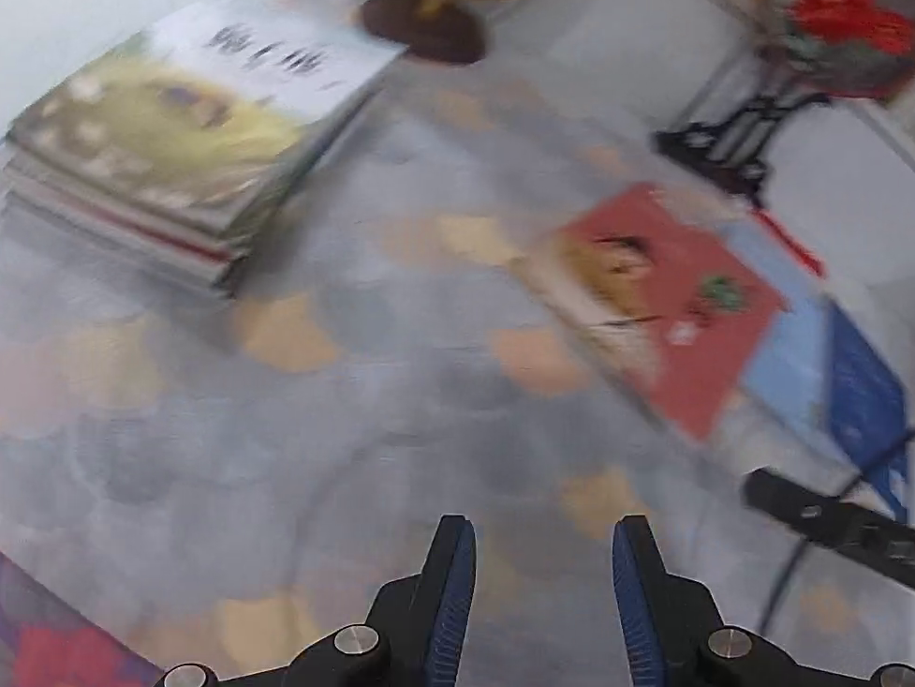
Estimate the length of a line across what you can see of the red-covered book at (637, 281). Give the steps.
Actual size ≈ 17.1 cm
Edges: (571, 222), (741, 373)
Size in pixels = √((741 - 571)² + (373 - 222)²) = 227 px
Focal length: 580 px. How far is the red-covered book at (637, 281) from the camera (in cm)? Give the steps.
Depth = focal length · actual size / size in pixels = 580 · 17.1 / 227 = 43.7 cm
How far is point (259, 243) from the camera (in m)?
0.28
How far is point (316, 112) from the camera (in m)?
0.29
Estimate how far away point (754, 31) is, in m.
0.50
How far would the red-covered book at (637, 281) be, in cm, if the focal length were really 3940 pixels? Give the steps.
Depth = focal length · actual size / size in pixels = 3940 · 17.1 / 227 = 296.8 cm
